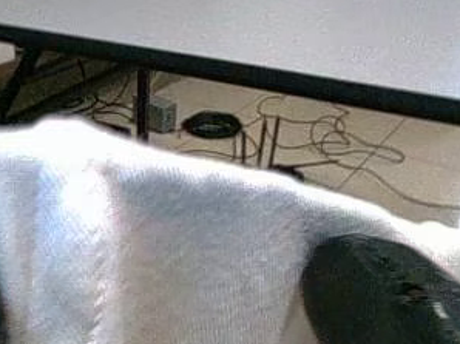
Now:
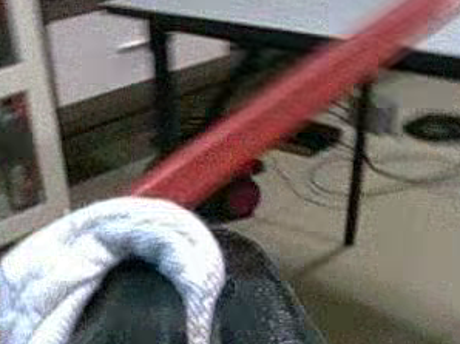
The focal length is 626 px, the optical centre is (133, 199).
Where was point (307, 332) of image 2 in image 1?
on the gripper
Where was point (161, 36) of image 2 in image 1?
out of view
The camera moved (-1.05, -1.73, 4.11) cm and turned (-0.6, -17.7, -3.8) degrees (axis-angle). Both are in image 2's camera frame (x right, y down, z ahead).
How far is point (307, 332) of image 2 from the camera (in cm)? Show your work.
In image 1: it moves with the camera, so can't triangulate
Depth by eye ≈ 6.8 cm
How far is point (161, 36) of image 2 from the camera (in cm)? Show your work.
In image 1: out of view, so can't triangulate
Depth by eye ≈ 92.0 cm
